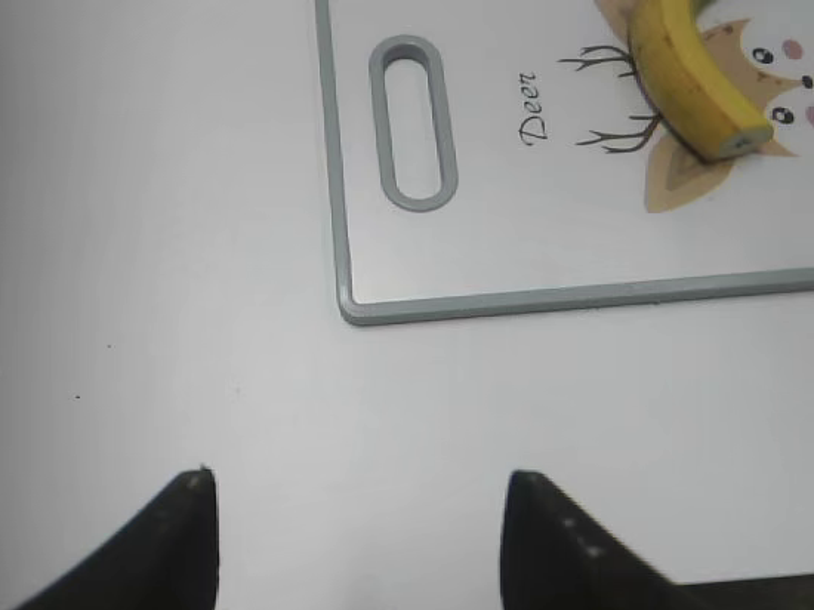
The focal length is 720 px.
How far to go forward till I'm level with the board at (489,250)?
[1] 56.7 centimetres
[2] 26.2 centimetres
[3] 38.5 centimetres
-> 2
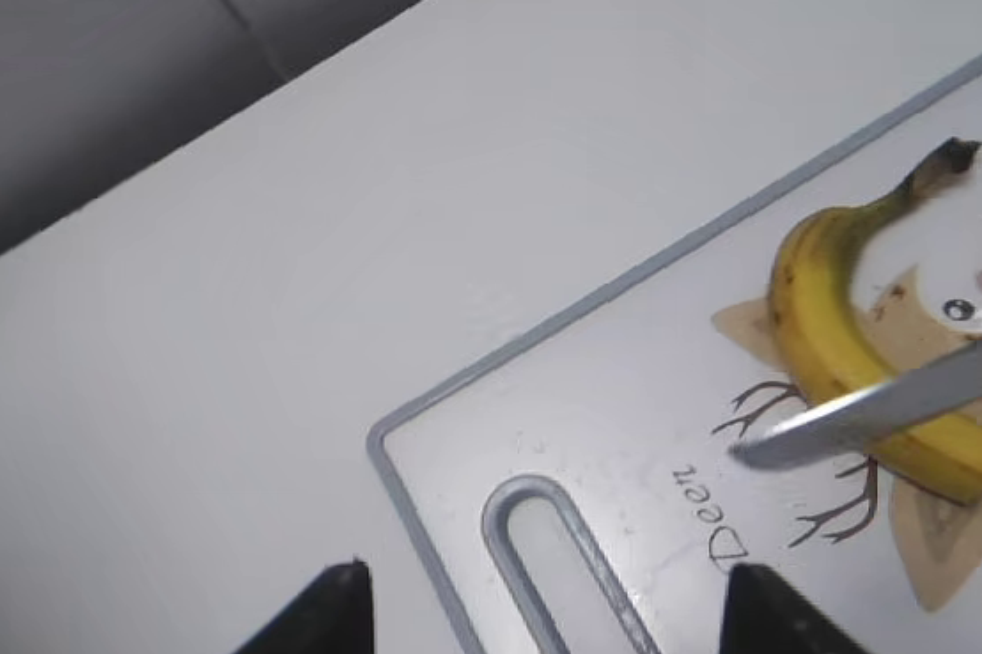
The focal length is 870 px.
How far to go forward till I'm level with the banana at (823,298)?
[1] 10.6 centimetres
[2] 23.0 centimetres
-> 2
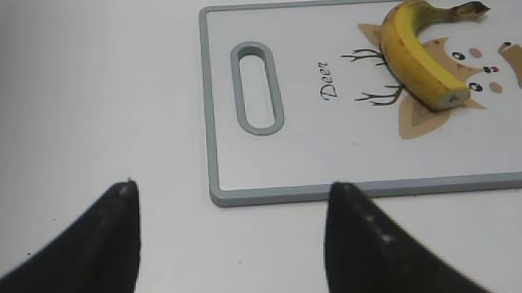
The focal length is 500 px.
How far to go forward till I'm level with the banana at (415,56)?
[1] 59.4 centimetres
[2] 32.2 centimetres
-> 2
